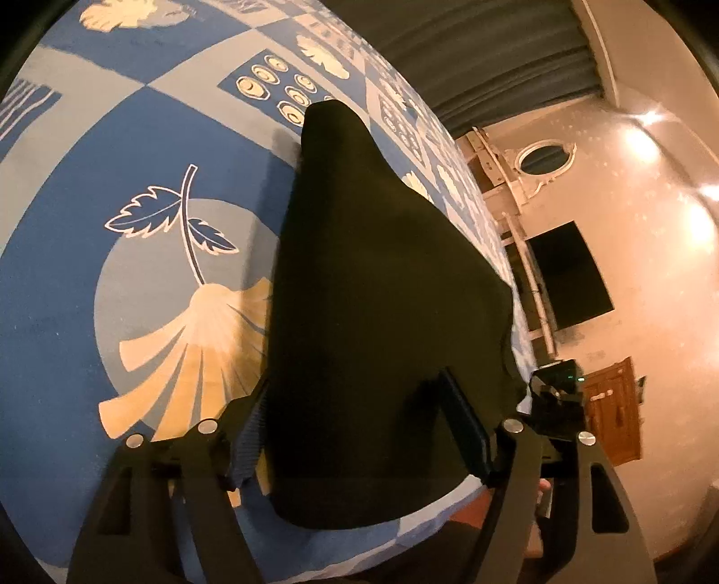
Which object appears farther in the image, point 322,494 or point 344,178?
point 344,178

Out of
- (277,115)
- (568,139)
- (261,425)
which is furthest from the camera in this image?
(568,139)

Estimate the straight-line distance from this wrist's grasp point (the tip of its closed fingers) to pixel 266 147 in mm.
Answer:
151

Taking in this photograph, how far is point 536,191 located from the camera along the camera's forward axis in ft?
7.080

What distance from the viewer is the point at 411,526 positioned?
0.449 feet

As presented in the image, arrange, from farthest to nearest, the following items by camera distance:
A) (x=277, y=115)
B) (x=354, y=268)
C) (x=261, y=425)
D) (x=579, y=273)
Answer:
1. (x=579, y=273)
2. (x=277, y=115)
3. (x=354, y=268)
4. (x=261, y=425)

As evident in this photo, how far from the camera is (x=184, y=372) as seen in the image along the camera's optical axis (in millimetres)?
81

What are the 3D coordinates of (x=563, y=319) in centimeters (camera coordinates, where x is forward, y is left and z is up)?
(152.9, -141.3, -13.8)

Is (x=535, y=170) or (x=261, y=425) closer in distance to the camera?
(x=261, y=425)

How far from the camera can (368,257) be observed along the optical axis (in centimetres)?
13.2

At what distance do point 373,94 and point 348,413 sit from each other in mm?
553

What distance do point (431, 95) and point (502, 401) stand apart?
3.121 meters

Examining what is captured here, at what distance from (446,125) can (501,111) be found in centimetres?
70.2

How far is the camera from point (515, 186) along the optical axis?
2191 mm

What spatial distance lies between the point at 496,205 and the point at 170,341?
261.8 centimetres

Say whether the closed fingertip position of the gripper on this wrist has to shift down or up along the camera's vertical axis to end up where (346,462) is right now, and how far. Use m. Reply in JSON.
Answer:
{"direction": "down", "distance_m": 0.029}

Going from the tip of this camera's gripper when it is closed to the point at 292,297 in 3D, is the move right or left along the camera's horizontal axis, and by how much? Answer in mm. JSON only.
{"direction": "left", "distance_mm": 28}

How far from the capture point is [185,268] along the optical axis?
3.71 inches

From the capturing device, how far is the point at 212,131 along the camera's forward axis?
4.87 inches

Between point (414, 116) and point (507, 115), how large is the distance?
2.763 metres

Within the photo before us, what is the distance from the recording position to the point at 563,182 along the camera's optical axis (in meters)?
1.965

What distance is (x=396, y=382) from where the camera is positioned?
0.117 meters

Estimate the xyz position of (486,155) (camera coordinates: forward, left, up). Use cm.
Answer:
(224.8, -126.0, 143.3)

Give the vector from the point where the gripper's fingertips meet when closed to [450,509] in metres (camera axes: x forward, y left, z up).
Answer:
(0.049, -0.080, -0.149)

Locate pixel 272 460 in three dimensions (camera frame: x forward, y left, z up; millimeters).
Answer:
(91, 34, -63)

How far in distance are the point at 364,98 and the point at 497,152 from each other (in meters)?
2.853

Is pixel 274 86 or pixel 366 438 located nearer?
pixel 366 438
